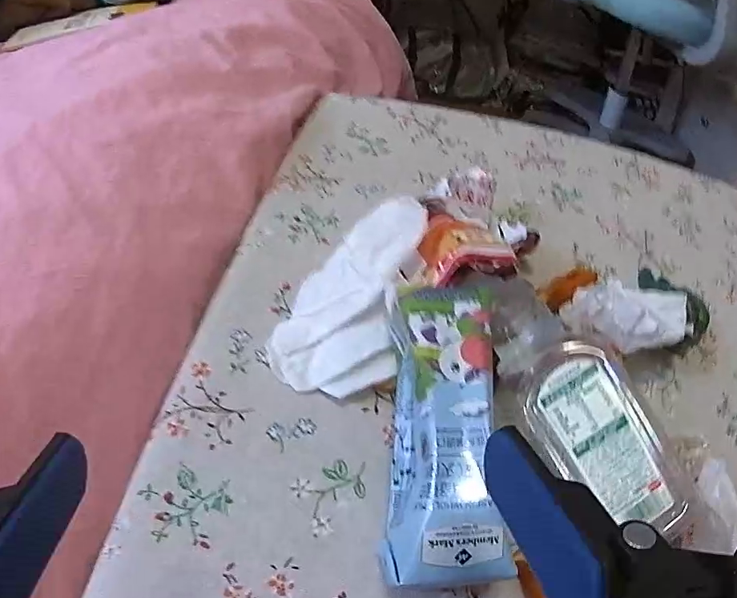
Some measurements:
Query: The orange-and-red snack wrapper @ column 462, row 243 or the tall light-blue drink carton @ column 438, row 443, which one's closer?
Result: the tall light-blue drink carton
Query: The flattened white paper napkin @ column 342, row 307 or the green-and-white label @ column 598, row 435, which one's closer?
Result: the green-and-white label
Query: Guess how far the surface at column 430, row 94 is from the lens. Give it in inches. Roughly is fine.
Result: 54 inches
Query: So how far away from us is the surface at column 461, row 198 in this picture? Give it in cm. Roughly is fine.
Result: 31 centimeters
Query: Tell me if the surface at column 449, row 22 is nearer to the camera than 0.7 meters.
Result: nope
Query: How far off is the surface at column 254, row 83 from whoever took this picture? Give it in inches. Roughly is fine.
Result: 16 inches
